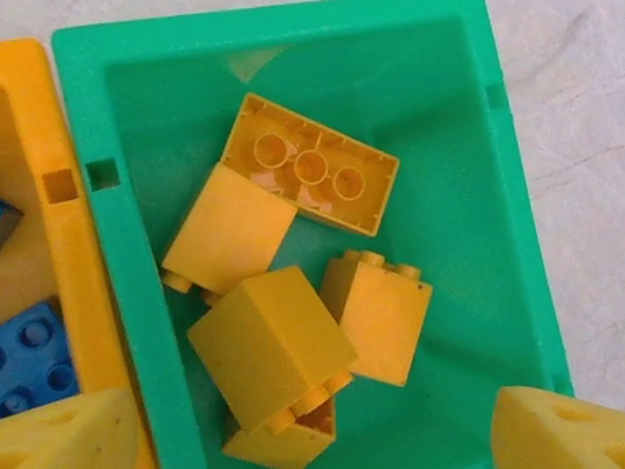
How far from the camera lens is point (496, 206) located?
0.163 m

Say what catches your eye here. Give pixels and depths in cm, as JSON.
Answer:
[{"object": "yellow-orange bin", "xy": [8, 67], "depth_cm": 11.7}, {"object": "green bin", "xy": [291, 19], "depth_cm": 13.7}]

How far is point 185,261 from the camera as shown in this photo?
0.172m

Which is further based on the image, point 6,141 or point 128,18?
point 128,18

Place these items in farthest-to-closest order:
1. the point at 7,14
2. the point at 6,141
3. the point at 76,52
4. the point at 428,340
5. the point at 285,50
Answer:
the point at 428,340 > the point at 7,14 > the point at 6,141 > the point at 285,50 > the point at 76,52

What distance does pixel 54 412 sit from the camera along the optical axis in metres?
0.081

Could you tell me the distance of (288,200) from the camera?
0.189m

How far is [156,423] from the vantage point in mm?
127

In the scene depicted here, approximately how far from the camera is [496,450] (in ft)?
0.310

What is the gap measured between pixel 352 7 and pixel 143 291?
0.091m

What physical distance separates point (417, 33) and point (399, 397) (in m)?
0.150

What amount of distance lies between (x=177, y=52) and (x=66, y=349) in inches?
4.09

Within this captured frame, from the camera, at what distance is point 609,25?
269 mm

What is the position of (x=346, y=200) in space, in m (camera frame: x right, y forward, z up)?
(0.012, 0.199, 0.013)

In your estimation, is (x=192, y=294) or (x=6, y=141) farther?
(x=192, y=294)

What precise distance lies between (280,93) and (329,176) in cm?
3.5

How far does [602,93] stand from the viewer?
26.8 centimetres

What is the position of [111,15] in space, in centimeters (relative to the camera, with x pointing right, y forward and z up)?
(-7.5, 19.7, 8.2)
